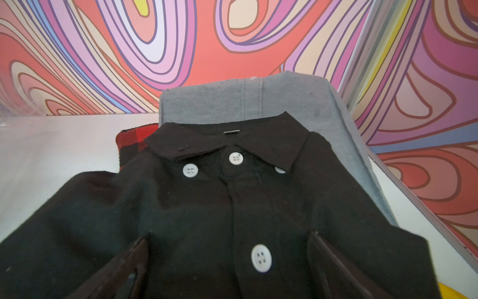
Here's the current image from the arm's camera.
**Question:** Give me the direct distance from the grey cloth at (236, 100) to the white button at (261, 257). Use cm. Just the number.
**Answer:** 18.2

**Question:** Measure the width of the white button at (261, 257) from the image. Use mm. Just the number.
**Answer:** 11

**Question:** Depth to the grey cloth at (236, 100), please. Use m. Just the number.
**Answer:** 0.229

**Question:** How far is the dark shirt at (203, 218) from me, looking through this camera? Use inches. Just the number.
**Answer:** 4.0

